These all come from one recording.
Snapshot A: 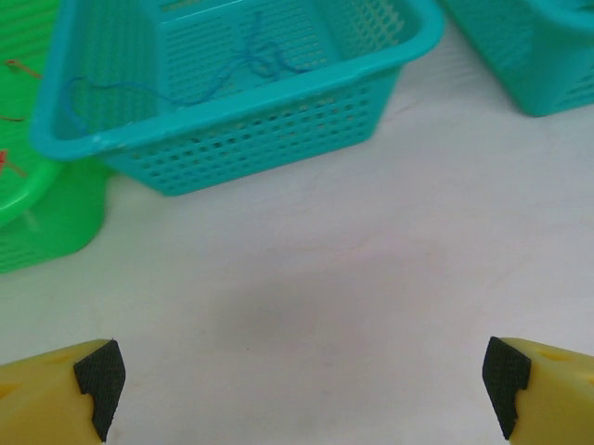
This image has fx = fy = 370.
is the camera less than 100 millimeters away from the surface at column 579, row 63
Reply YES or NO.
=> NO
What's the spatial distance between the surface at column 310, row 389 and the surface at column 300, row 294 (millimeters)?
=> Looks like 61 millimeters.
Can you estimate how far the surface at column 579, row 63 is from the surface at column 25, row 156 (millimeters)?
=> Approximately 486 millimeters.
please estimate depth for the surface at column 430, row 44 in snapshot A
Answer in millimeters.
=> 205 millimeters, roughly.
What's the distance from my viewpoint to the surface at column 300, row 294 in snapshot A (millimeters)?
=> About 252 millimeters.
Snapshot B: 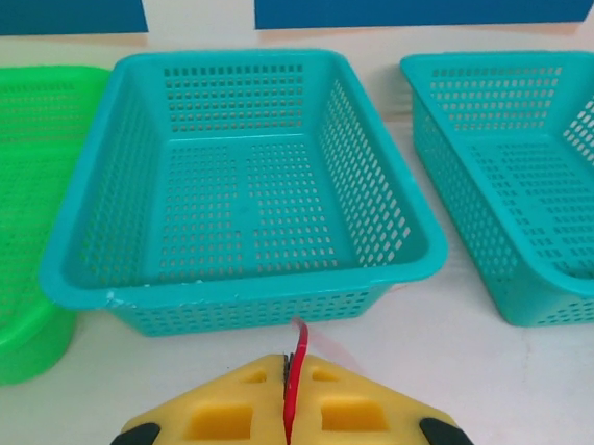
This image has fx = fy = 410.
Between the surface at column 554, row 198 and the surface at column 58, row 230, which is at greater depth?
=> The surface at column 554, row 198 lies farther out.
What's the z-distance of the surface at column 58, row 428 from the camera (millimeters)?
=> Maybe 278 millimeters.
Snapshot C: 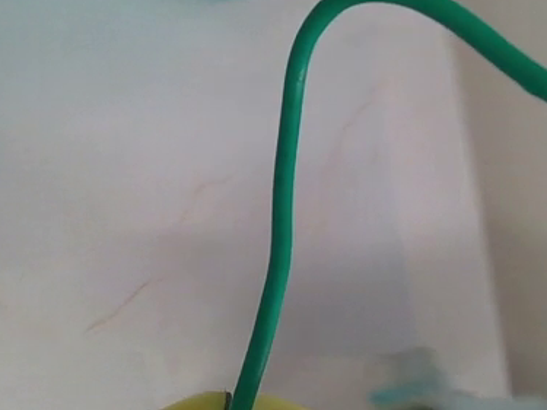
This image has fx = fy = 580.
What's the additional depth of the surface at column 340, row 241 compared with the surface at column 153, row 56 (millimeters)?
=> My estimate is 110 millimeters.
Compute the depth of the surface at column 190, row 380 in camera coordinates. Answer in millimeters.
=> About 241 millimeters from the camera.
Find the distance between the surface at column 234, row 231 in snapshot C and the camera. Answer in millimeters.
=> 277 millimeters, roughly.
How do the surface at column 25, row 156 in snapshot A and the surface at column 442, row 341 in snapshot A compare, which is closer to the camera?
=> Pretty sure it's the surface at column 442, row 341 in snapshot A.
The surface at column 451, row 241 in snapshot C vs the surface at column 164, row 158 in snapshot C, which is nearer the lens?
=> That would be the surface at column 164, row 158 in snapshot C.
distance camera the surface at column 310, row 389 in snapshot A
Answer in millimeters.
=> I'd say 220 millimeters.
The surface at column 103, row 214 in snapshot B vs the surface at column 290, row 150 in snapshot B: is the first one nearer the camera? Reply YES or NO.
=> YES
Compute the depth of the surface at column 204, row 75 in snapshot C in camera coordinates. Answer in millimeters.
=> 275 millimeters from the camera.
